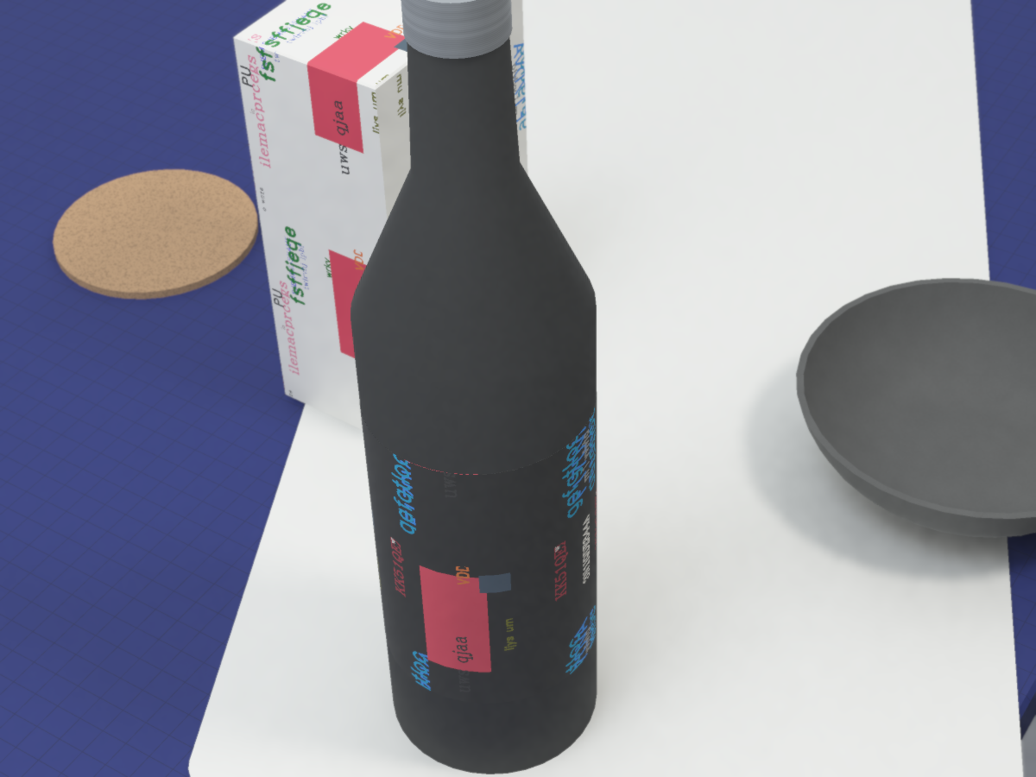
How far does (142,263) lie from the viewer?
0.918 metres

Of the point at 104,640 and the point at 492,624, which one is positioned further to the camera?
the point at 104,640

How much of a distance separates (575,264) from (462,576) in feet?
0.363

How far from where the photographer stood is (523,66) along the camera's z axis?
2.566 ft

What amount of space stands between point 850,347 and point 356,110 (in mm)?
244

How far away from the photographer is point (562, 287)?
0.576 m

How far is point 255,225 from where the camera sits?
0.938 metres

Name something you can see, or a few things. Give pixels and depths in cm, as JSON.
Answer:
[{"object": "bottle", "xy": [479, 420], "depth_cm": 57.9}]

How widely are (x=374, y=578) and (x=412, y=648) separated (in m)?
0.106

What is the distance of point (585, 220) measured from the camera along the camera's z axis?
937 mm

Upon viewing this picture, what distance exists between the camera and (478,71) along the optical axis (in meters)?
0.526

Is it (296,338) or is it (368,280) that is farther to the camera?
(296,338)

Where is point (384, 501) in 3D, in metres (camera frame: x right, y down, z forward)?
(-0.043, 0.036, 0.624)

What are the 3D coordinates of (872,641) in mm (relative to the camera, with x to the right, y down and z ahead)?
(134, 96, 735)

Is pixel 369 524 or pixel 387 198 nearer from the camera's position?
pixel 387 198

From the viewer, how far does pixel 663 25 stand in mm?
1068

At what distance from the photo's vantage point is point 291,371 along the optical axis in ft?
2.739

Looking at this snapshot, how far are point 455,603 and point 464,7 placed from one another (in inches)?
8.31
